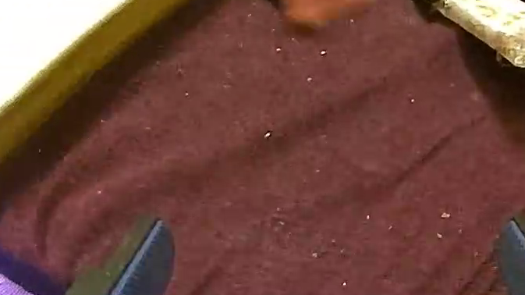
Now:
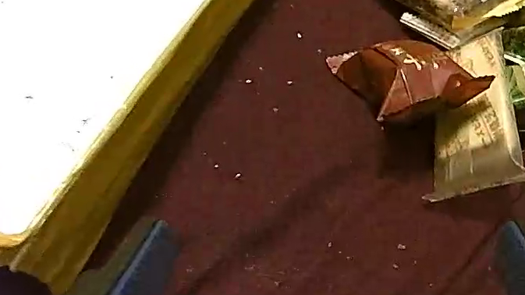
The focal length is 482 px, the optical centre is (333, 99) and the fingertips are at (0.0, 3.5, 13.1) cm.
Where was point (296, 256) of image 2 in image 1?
[332, 231]
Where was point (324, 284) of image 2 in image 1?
[362, 258]
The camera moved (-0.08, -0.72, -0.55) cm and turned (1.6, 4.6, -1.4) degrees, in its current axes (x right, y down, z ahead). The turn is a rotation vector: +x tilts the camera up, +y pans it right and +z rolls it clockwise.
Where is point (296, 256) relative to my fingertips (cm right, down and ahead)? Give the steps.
Same point in image 1: (332, 231)
Lens distortion: too large to triangulate
Estimated depth ≈ 17.2 cm
Right of the camera ≈ -1.4 cm
Down from the camera ≈ 5.8 cm
From the fingertips = (right, down, depth) - fingertips = (-1.4, 5.8, 17.2) - (0.0, 3.5, 13.1) = (-1.4, 2.3, 4.1) cm
If I closed now, would that point be between the fingertips? no
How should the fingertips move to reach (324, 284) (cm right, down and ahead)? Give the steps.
Same point in image 1: (362, 258)
Lens distortion: too large to triangulate
Estimated depth ≈ 16.5 cm
Right of the camera ≈ -0.3 cm
Down from the camera ≈ 6.7 cm
From the fingertips = (right, down, depth) - fingertips = (-0.3, 6.7, 16.5) - (0.0, 3.5, 13.1) = (-0.3, 3.2, 3.4) cm
If I closed now, would that point be between the fingertips? no
